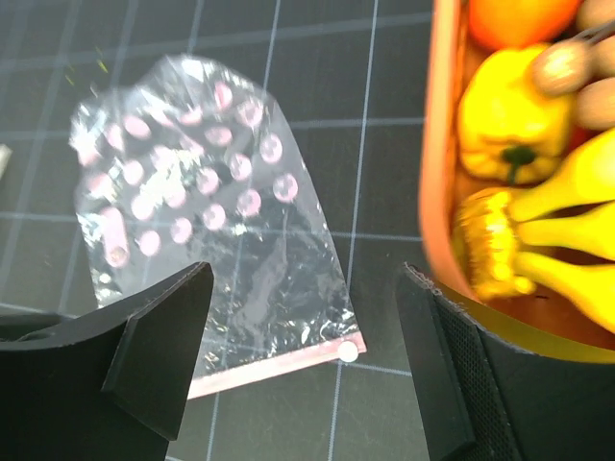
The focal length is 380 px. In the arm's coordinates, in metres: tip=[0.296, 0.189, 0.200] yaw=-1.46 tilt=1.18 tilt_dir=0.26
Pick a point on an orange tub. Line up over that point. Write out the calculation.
Orange tub: at (447, 90)
Going straight down, the gripper lands at: (376, 308)
Gap right in the image: about 0.062 m
Gap up in the image: about 0.079 m
Image right, in the arm's axes = (cos(yaw), sin(yaw)) = (cos(-1.46), sin(-1.46)) = (0.111, -0.994)
Image up, in the arm's axes = (-sin(yaw), cos(yaw)) = (0.994, 0.111)
Move = gap right * image right + gap up * image up = 0.062 * (0.111, -0.994) + 0.079 * (0.994, 0.111) = (0.085, -0.053) m
Target = tip + move = (0.296, 0.189) + (0.085, -0.053) = (0.381, 0.136) m
Distance to move = sqrt(0.085^2 + (-0.053)^2) = 0.100 m
Lined up already (within 0.02 m)? 0.100 >= 0.02, so no
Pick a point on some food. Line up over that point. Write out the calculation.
Food: at (513, 129)
Going straight down, the gripper lands at: (376, 308)
Gap right in the image: about 0.101 m
Gap up in the image: about 0.097 m
Image right, in the arm's axes = (cos(yaw), sin(yaw)) = (cos(-1.46), sin(-1.46)) = (0.111, -0.994)
Image up, in the arm's axes = (-sin(yaw), cos(yaw)) = (0.994, 0.111)
Move = gap right * image right + gap up * image up = 0.101 * (0.111, -0.994) + 0.097 * (0.994, 0.111) = (0.108, -0.090) m
Target = tip + move = (0.296, 0.189) + (0.108, -0.090) = (0.404, 0.099) m
Distance to move = sqrt(0.108^2 + (-0.090)^2) = 0.141 m
Lined up already (within 0.02 m)? 0.141 >= 0.02, so no
